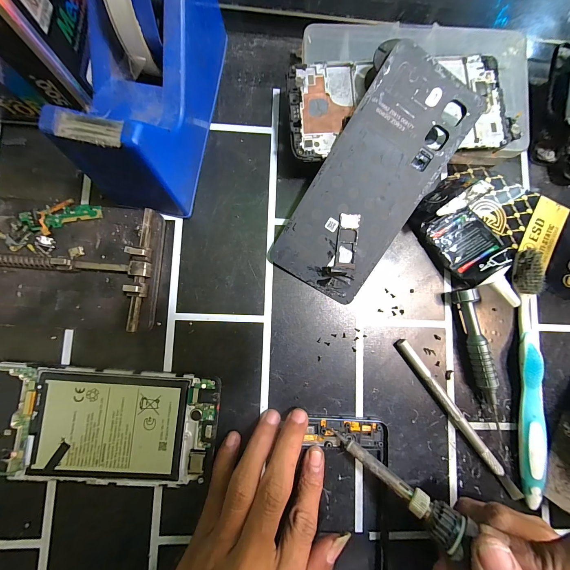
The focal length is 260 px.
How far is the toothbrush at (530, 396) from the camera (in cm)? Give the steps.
Edges: (528, 249), (535, 510)
Actual size across the view ≈ 19.2 cm
Apparent size = √((535 − 528)² + (510 − 249)²) = 261 px
Depth = focal length × actual size / apparent size = 260 × 19.2 / 261 = 19.1 cm
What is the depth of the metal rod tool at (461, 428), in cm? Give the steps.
Edges: (397, 340), (519, 500)
Actual size across the view ≈ 14.9 cm
Apparent size = √((519 − 397)² + (500 − 340)²) = 201 px
Depth = focal length × actual size / apparent size = 260 × 14.9 / 201 = 19.3 cm
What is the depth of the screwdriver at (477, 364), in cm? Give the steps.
Edges: (467, 289), (501, 444)
Actual size across the view ≈ 11.8 cm
Apparent size = √((501 − 467)² + (444 − 289)²) = 159 px
Depth = focal length × actual size / apparent size = 260 × 11.8 / 159 = 19.3 cm
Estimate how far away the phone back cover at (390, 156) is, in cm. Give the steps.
Edges: (444, 67), (304, 281)
Actual size across the view ≈ 18.2 cm
Apparent size = √((444 − 304)² + (281 − 67)²) = 256 px
Depth = focal length × actual size / apparent size = 260 × 18.2 / 256 = 18.5 cm
